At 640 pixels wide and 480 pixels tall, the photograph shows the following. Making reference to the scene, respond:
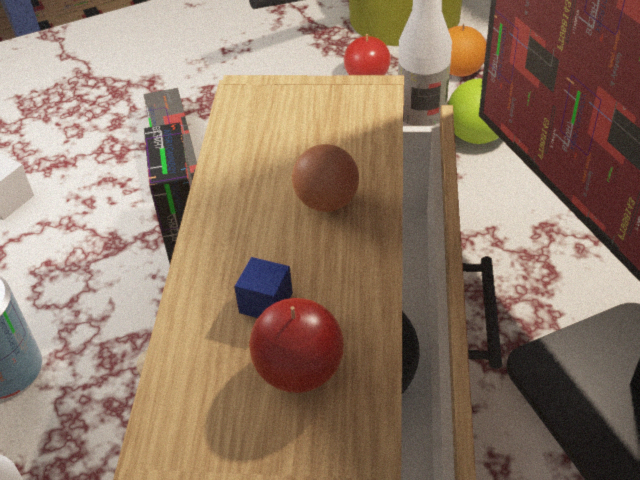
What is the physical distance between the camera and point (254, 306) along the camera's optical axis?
2.067 ft

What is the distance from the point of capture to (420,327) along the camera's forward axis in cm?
82.1

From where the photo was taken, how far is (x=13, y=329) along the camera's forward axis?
76.6 cm

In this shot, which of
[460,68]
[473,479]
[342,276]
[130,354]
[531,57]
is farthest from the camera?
[460,68]

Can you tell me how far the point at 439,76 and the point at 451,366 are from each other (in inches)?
16.93

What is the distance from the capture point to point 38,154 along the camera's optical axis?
42.01 inches

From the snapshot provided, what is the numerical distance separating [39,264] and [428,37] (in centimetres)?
49.9

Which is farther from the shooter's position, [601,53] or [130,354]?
[130,354]

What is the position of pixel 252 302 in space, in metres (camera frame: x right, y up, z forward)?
(-0.050, -0.047, 0.627)

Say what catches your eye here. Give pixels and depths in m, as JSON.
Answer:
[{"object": "block", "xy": [262, 286], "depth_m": 0.620}]

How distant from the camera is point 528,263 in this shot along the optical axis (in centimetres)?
89.8

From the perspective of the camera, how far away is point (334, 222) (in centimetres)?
70.9

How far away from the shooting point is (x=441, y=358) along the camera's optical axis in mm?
660

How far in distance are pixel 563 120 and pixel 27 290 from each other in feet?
1.897

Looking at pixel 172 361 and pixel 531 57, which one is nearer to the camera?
pixel 172 361

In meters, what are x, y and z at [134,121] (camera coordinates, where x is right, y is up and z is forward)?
(-0.244, 0.156, 1.106)

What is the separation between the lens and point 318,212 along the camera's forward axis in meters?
0.718

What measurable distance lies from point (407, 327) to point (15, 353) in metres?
0.364
